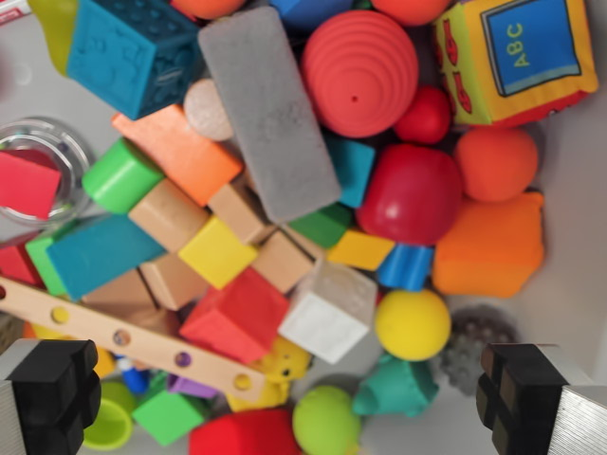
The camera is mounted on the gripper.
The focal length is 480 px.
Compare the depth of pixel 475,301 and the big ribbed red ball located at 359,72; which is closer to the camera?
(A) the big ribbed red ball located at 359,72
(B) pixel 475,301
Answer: (A)
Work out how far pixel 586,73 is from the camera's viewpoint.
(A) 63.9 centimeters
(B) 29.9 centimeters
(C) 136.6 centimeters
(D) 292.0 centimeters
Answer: (B)
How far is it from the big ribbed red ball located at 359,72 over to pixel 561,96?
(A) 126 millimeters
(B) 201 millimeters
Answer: (A)
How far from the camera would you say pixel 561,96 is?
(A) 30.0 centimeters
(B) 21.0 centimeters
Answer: (A)
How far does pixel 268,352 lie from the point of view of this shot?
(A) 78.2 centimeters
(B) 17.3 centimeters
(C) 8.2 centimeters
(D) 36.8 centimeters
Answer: (D)
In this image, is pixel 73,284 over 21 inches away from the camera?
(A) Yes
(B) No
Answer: (B)
